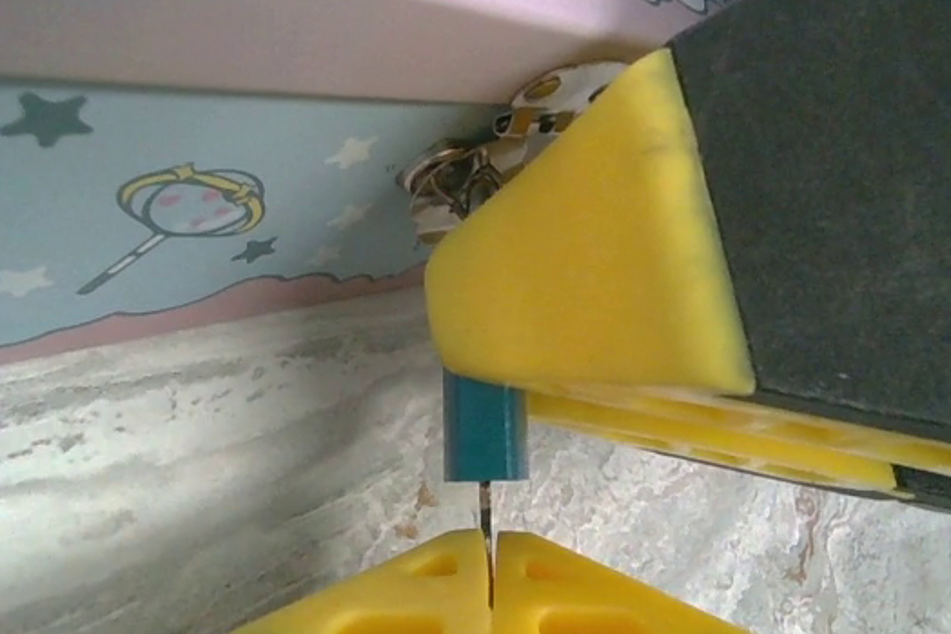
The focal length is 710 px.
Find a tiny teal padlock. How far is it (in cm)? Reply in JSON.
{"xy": [483, 425], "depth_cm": 9.0}
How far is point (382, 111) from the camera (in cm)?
7.8
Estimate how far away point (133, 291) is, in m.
0.092
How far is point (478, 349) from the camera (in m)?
0.078
